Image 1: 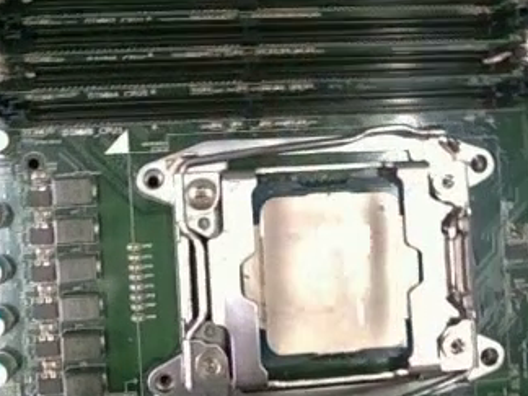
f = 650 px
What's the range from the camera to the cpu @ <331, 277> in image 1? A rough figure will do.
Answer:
About 180 millimeters.
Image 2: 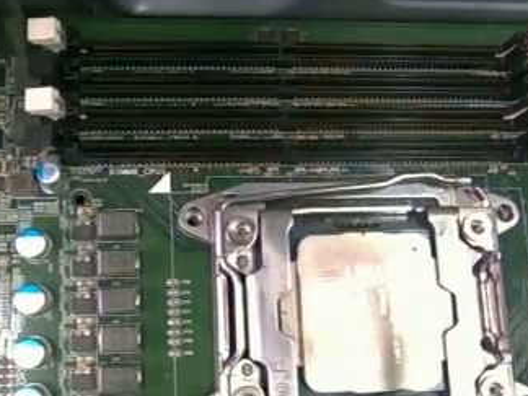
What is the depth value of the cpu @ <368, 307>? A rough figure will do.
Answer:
I'd estimate 183 millimeters.
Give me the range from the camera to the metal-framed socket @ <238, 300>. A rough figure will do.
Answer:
Roughly 180 millimeters from the viewpoint.
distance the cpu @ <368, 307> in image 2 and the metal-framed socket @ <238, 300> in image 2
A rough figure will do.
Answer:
That's roughly 36 millimeters.
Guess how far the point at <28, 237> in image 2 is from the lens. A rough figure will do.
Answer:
About 170 millimeters.
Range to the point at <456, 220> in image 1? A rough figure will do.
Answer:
Roughly 189 millimeters.
